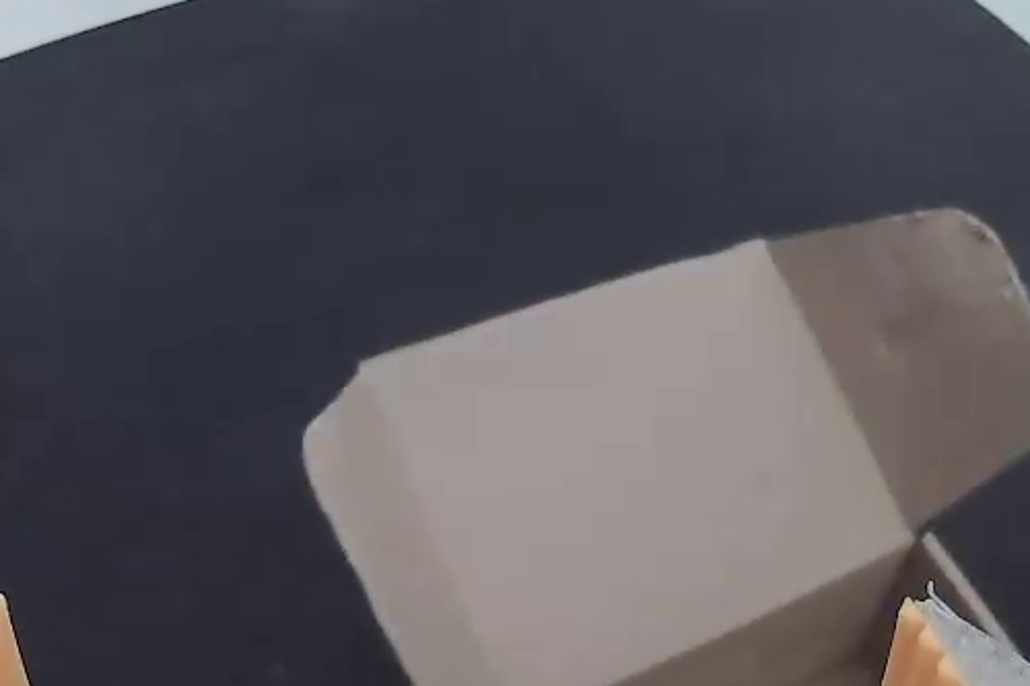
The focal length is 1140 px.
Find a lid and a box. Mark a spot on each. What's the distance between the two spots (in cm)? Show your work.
Lid: pixel (571, 487), depth ~ 36.8 cm
Box: pixel (627, 507), depth ~ 36.9 cm
Difference across the image ~ 2.0 cm
Depth difference = 36.9 - 36.8 = 0.1 cm
Straight-line distance = sqrt(difference across the image**2 + depth difference**2) = sqrt(2.0**2 + 0.1**2) = 2.0 cm
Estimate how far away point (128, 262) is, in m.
0.63
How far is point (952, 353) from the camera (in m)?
0.35
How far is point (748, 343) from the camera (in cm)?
39.4
